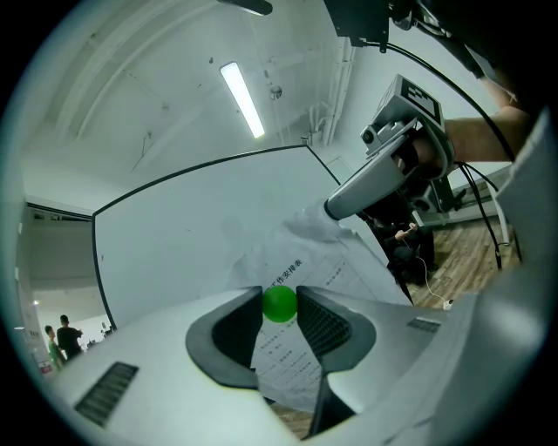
Input: What depth would a depth sensor at the camera report for pixel (265,138)? No need to be exact. Reply in plain English.
Output: Pixel (265,138) has a depth from the camera of 10 feet.
Input: Tell me the distance from the camera to pixel (208,150). No need to be exact. Reply in plain English.
Output: Along the camera's viewing axis, pixel (208,150) is 8 feet out.
Input: Is pixel (298,192) or the magnet @ (280,303) the nearer one? Reply in plain English.
Output: Looking at pixel (298,192) and the magnet @ (280,303), the camera sits closer to the magnet @ (280,303).
